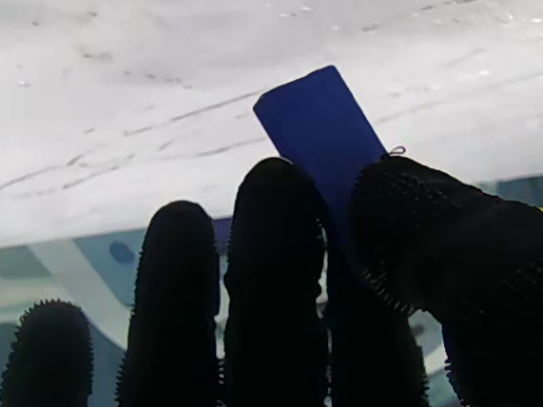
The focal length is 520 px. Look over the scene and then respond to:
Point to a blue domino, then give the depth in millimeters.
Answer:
(319, 130), 107 millimeters

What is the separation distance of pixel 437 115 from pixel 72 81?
0.517 feet

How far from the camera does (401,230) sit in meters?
0.081

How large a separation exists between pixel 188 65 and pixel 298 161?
0.163 feet

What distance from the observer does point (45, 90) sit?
13.6 cm

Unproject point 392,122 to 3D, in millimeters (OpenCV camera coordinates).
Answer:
(53, -35, 228)

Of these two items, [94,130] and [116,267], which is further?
[116,267]

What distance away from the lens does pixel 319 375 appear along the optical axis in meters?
0.102

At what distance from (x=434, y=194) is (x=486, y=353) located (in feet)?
0.101

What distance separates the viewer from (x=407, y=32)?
143mm

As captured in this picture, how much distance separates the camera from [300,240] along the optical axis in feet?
0.334

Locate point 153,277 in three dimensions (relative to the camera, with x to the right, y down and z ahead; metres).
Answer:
(-0.026, 0.016, 0.114)

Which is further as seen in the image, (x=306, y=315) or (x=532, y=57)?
(x=532, y=57)

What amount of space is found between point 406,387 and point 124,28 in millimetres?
98

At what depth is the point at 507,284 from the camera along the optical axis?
0.062 m

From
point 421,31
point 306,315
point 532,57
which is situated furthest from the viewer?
point 532,57

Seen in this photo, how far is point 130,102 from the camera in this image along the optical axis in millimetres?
155

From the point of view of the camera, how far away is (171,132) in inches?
7.47
